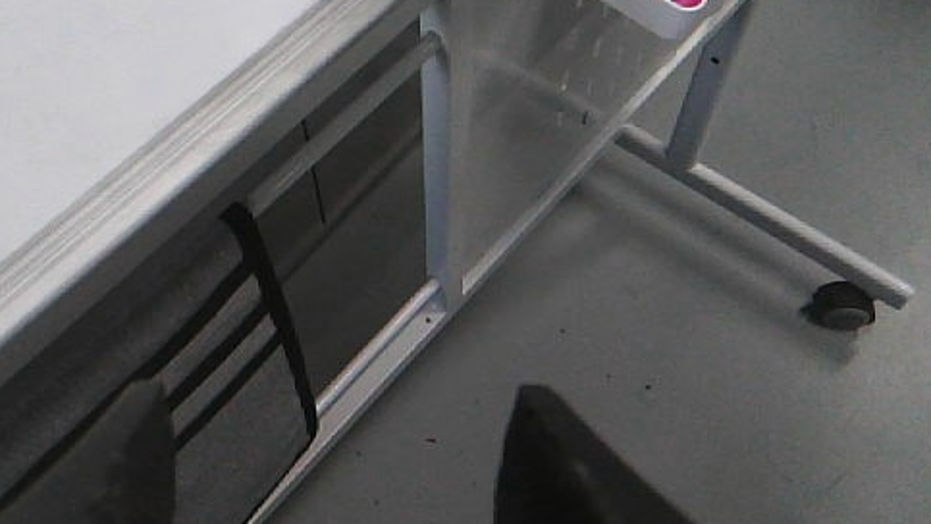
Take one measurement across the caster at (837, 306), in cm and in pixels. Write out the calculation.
True size ≈ 5.6 cm
Edges: (837, 282), (837, 330)
Size in pixels = 330 - 282 = 48 px
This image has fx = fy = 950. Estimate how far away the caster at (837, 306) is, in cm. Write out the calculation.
Depth = focal length × true size / size in pixels = 950 × 5.6 / 48 = 110.8 cm
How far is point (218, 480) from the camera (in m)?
0.54
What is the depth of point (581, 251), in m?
1.20
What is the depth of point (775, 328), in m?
1.13
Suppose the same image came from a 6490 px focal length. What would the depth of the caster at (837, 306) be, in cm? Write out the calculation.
Depth = focal length × true size / size in pixels = 6490 × 5.6 / 48 = 757.2 cm
